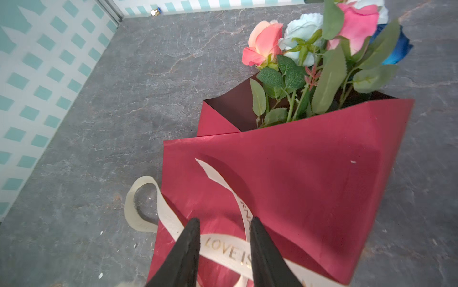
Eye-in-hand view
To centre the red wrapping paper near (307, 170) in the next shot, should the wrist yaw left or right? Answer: right
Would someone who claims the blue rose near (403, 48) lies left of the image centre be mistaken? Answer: yes
